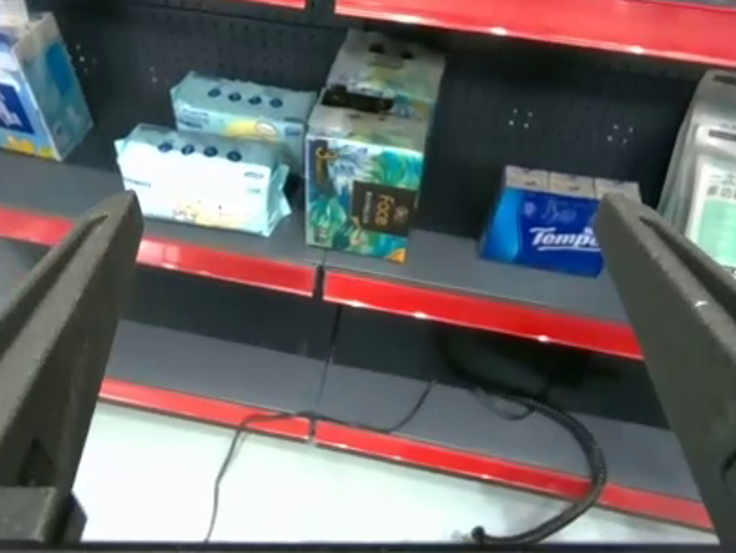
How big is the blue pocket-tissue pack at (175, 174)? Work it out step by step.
Actual size ≈ 20.0 cm
Edges: (118, 166), (281, 191)
Size in pixels = √((281 - 118)² + (191 - 166)²) = 165 px
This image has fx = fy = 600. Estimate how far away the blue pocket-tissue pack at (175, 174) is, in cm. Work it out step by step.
Distance = focal length × actual size / size in pixels = 600 × 20.0 / 165 = 72.7 cm
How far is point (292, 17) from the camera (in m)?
0.803
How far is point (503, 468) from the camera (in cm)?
95.4
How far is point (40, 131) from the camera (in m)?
0.805
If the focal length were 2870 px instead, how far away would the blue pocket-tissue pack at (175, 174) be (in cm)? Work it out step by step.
Distance = focal length × actual size / size in pixels = 2870 × 20.0 / 165 = 347.9 cm
